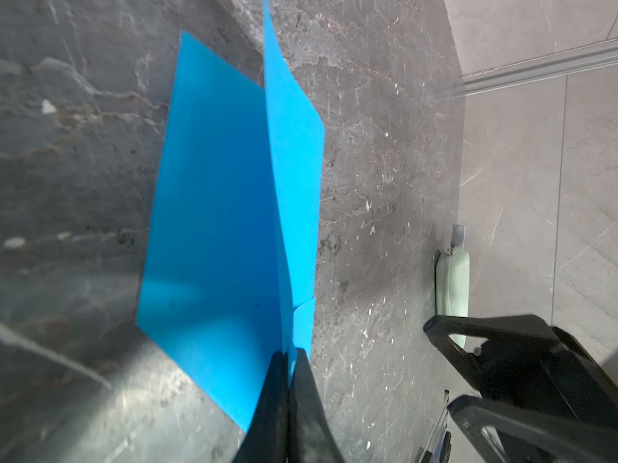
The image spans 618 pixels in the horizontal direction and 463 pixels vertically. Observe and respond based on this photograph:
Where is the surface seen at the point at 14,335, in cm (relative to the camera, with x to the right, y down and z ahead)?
(-7.7, 2.5, 6.2)

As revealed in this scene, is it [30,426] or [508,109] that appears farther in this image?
[508,109]

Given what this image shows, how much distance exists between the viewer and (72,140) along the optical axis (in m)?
0.068

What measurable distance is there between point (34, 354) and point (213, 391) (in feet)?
0.220

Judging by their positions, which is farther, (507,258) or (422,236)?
(507,258)

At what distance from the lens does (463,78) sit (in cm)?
65.5

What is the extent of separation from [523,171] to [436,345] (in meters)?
0.628

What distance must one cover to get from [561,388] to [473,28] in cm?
59.1

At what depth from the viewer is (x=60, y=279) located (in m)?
0.068

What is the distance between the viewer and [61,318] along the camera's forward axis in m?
0.070

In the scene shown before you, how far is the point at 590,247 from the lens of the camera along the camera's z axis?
573mm

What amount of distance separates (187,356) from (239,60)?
120 mm

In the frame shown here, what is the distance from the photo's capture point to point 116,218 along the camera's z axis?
0.078 metres

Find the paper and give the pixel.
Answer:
(224, 224)

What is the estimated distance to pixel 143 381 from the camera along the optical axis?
90 mm

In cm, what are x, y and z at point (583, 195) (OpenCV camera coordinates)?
(56.2, -7.1, 57.9)

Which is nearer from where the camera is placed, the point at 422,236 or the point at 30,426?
the point at 30,426

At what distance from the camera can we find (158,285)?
3.56 inches
